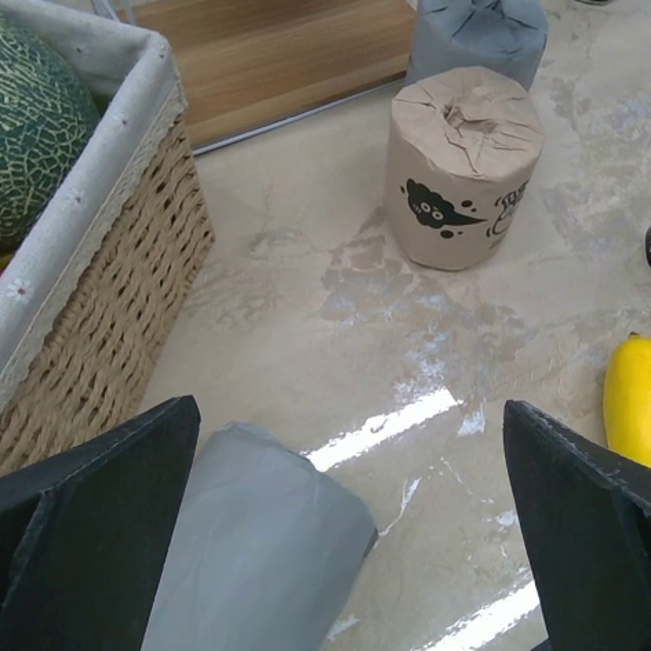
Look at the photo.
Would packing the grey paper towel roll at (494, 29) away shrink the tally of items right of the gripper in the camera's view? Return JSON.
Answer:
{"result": "yes"}
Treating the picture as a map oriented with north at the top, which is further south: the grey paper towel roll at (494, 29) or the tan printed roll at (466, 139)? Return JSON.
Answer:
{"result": "the tan printed roll"}
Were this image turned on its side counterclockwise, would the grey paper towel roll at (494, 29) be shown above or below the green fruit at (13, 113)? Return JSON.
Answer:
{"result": "above"}
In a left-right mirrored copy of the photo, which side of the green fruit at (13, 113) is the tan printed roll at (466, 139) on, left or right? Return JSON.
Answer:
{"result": "left"}
